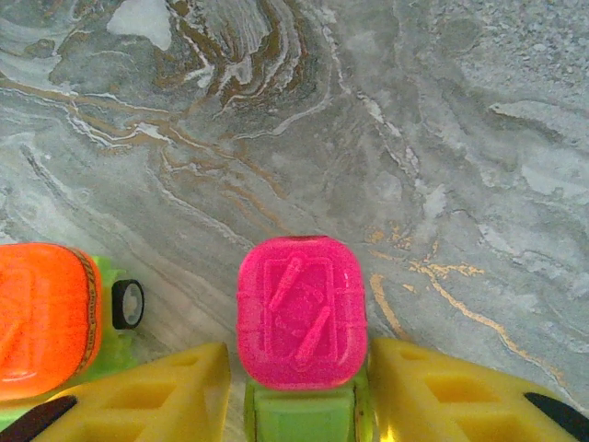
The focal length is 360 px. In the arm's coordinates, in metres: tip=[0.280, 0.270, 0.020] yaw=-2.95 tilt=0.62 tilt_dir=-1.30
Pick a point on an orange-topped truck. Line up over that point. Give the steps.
Orange-topped truck: pixel (68, 306)
Spot straight below the gripper: (299, 357)
Error right in the picture ≈ -0.044 m
Error up in the picture ≈ 0.015 m
Picture right, in the arm's axes = (cos(yaw), sin(yaw)) = (cos(-2.95), sin(-2.95)) = (-0.982, -0.190)
Picture up, in the arm's axes = (-sin(yaw), cos(yaw)) = (0.190, -0.982)
Move = error right × picture right + error up × picture up = -0.044 × (-0.982, -0.190) + 0.015 × (0.190, -0.982) = (0.046, -0.006) m
New position = tip + move = (0.280, 0.270) + (0.046, -0.006) = (0.326, 0.264) m
Length of the move = √(0.046² + (-0.006)²) = 0.046 m
Lined up before the move (within 0.02 m)? 0.046 ≥ 0.02, so no
